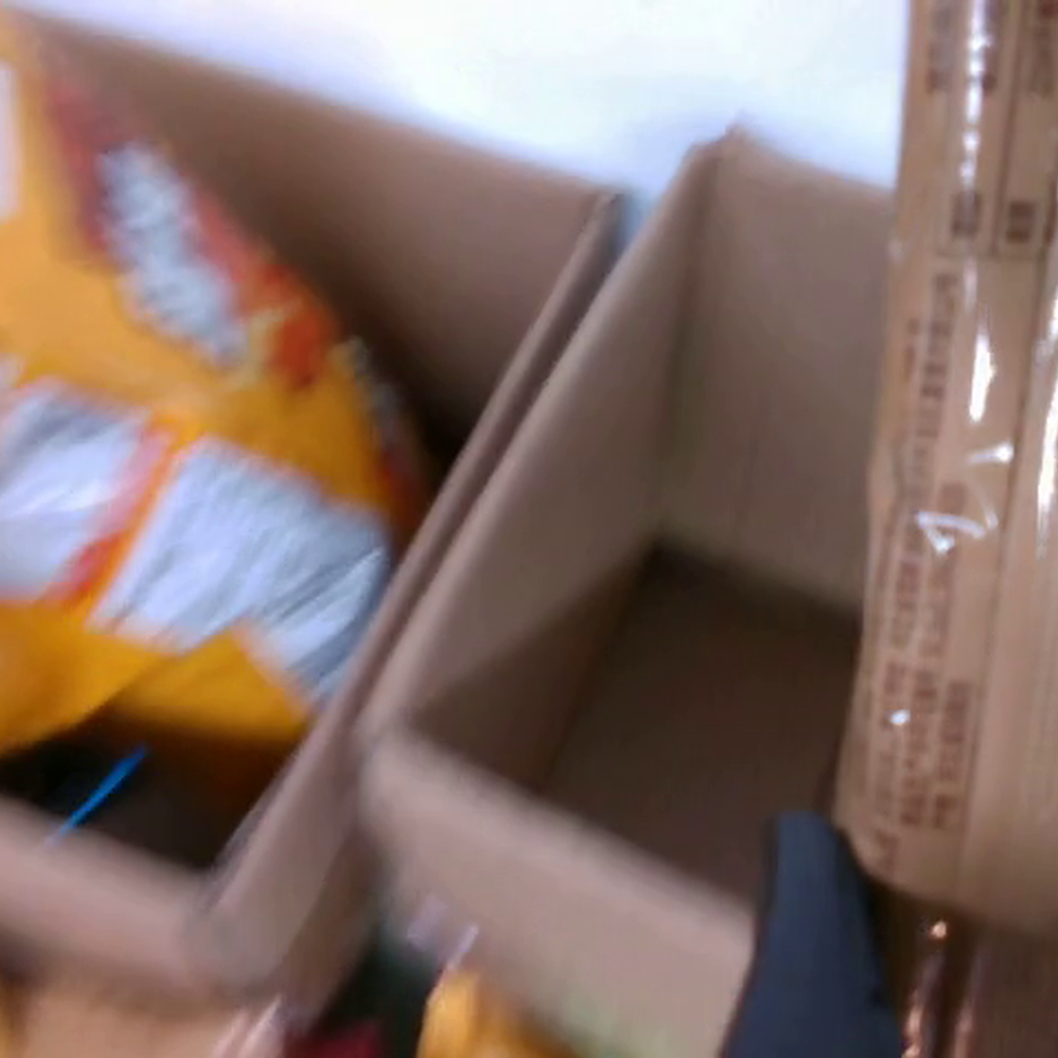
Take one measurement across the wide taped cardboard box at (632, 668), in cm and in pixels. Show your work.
Actual span ≈ 20.8 cm
Endpoints: (498, 979), (843, 184)
Apparent span = √((843 - 498)² + (979 - 184)²) = 867 px
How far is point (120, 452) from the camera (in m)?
0.287
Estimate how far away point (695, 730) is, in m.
0.440
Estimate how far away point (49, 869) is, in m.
0.264
